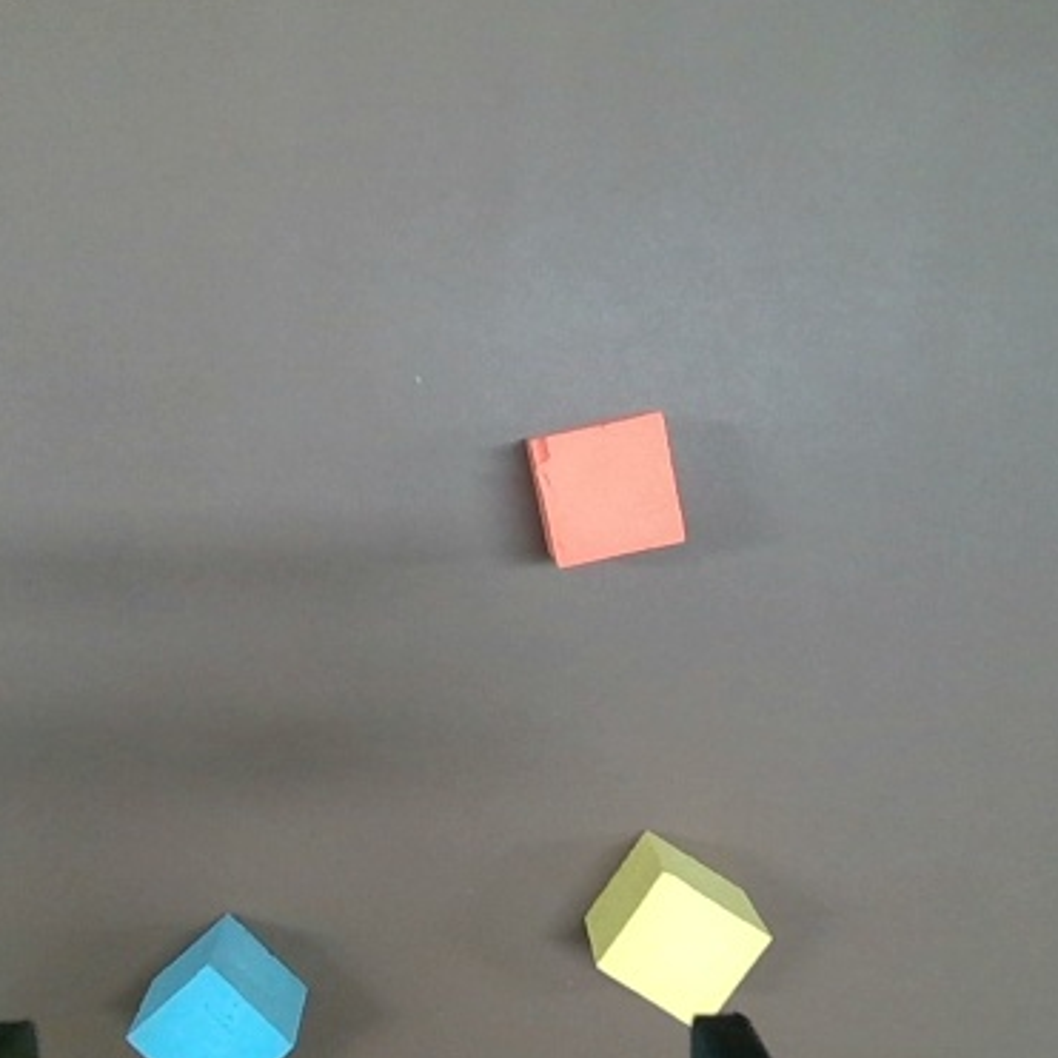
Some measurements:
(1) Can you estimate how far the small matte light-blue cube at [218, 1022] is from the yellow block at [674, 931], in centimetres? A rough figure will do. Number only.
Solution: 23
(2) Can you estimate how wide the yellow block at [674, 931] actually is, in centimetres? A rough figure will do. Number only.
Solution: 8
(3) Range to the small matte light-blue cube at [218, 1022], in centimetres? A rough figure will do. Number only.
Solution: 54
